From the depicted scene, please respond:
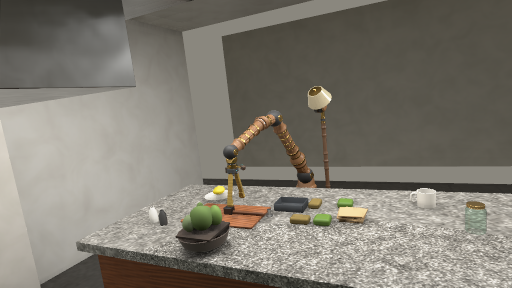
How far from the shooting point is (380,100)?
590.1 centimetres

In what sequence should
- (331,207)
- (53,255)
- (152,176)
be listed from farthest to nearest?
(152,176) → (53,255) → (331,207)

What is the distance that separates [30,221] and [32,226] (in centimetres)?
5.8

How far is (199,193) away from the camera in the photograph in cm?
253.6

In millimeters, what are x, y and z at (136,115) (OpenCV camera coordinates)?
(-1741, -415, 4322)

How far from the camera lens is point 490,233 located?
140.6 cm

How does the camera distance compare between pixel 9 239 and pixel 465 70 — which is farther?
pixel 465 70

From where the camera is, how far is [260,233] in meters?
1.666

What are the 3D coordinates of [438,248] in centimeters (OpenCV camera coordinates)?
(81.8, 46.8, 132.9)

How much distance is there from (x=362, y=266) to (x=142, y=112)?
395.3cm

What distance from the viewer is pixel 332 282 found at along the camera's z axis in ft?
3.855

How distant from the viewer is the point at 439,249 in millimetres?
1321

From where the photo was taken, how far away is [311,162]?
22.057 feet

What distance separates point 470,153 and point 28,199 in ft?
22.037

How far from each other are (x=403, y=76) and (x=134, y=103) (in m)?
4.823

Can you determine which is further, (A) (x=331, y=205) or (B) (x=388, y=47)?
(B) (x=388, y=47)

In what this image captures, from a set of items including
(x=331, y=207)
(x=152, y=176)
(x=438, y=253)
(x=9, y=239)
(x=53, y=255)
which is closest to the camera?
(x=438, y=253)

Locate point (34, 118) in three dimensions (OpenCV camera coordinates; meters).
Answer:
(-2.308, -0.266, 3.092)

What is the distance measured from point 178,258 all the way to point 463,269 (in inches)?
49.25

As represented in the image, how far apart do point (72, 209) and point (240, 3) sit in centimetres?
337.7

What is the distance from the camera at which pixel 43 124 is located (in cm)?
316.9

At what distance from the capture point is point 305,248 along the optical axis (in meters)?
1.453

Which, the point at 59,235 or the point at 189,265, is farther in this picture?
the point at 59,235
